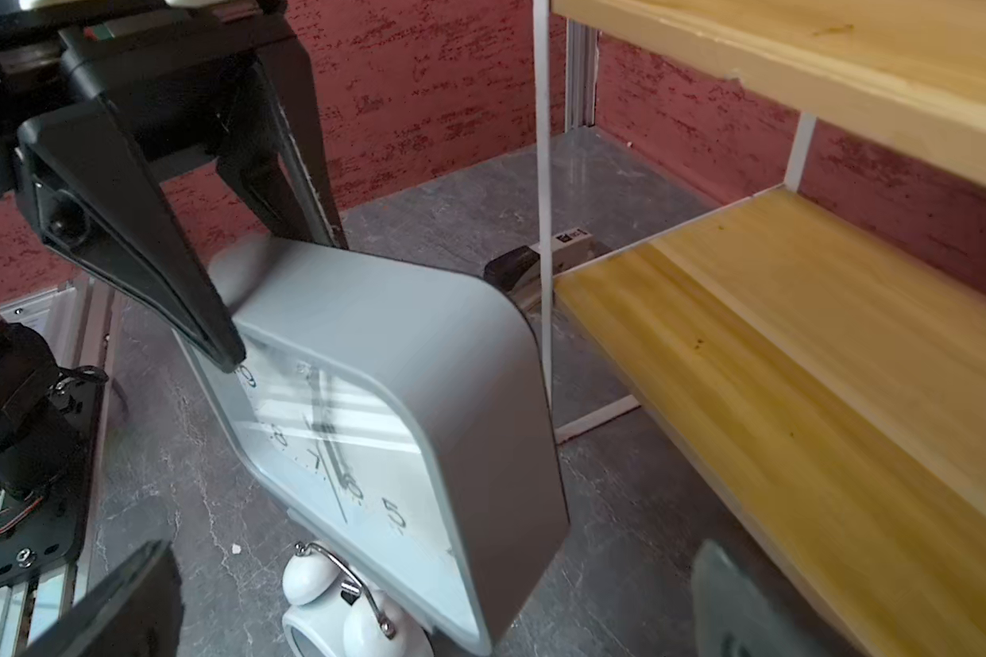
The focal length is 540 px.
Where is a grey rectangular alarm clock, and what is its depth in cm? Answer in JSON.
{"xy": [401, 396], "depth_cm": 11.3}
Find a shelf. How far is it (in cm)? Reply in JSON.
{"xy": [914, 48], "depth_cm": 14.4}
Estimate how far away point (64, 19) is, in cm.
14.3
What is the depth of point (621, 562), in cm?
37.3
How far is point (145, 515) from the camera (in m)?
0.46
